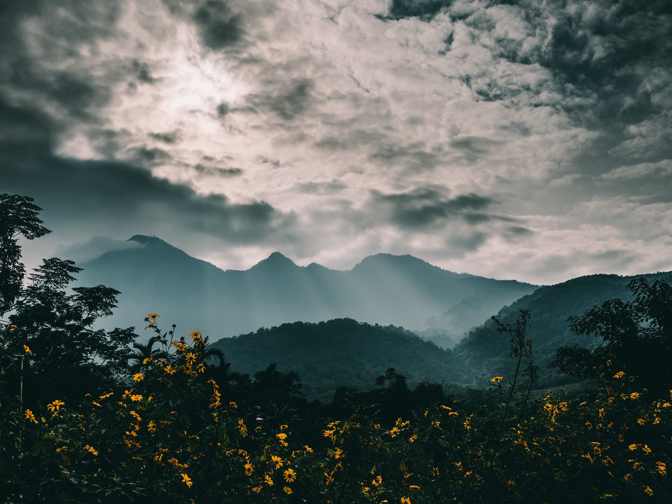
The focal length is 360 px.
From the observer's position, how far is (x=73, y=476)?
3782mm

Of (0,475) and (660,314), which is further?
(660,314)

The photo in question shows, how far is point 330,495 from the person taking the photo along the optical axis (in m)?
4.74

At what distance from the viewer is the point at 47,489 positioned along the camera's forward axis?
13.3 ft

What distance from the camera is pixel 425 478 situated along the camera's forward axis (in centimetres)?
596

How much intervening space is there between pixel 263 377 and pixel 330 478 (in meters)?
37.1

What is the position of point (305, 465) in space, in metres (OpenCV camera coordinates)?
(-0.40, 2.79, 4.74)

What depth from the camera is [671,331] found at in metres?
13.3

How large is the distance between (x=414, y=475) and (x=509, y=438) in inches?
105

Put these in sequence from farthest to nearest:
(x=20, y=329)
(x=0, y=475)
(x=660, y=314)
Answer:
(x=20, y=329)
(x=660, y=314)
(x=0, y=475)

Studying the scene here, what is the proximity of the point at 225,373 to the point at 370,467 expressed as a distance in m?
23.5

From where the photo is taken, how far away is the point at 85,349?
24586 mm

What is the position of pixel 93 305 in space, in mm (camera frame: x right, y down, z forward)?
(-17717, 3927, 26810)

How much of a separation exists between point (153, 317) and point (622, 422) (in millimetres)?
8543

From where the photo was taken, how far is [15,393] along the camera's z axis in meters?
9.29

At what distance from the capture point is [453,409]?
6.89 metres

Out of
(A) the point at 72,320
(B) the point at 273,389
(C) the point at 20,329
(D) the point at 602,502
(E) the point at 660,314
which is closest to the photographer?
(D) the point at 602,502

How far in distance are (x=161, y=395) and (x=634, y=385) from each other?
11.8 m

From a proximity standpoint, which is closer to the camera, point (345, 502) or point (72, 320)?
point (345, 502)

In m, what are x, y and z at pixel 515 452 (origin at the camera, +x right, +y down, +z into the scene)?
(2.87, 3.21, 5.72)

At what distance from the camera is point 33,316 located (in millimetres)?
21892

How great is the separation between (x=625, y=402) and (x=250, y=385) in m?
34.3

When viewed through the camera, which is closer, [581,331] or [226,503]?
[226,503]
